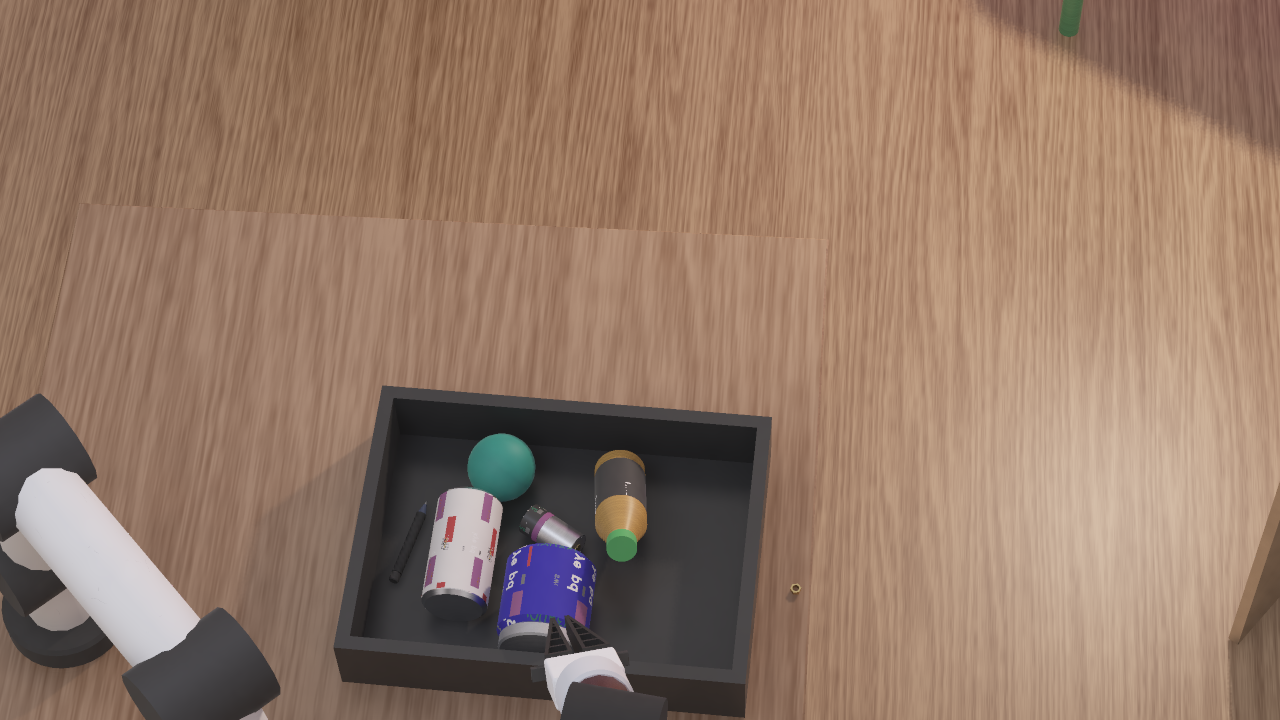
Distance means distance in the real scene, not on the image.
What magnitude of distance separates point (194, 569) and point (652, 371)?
0.519 metres

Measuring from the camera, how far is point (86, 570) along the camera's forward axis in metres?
2.485

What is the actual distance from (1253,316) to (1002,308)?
32.8 cm

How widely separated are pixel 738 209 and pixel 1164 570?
0.762 meters

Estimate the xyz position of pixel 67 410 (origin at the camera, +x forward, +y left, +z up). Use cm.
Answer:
(300.5, 60.2, -5.3)

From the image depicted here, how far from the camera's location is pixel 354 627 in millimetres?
2793

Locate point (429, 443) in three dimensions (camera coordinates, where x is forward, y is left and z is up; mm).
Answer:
(2969, 219, -87)

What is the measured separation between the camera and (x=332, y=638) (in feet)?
9.362

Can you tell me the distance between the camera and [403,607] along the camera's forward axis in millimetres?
2867

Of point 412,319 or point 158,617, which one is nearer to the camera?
point 158,617

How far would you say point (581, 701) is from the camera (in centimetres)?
230.2

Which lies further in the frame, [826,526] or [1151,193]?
[1151,193]

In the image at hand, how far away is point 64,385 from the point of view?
9.914 feet

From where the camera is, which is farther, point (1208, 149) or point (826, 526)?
point (1208, 149)

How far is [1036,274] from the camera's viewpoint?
149.25 inches

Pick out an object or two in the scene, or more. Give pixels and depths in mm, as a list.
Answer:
- ball [501, 466]: 2877 mm
- jar [543, 594]: 2770 mm

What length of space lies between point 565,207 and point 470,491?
1.065m

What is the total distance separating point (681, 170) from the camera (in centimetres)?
389.7
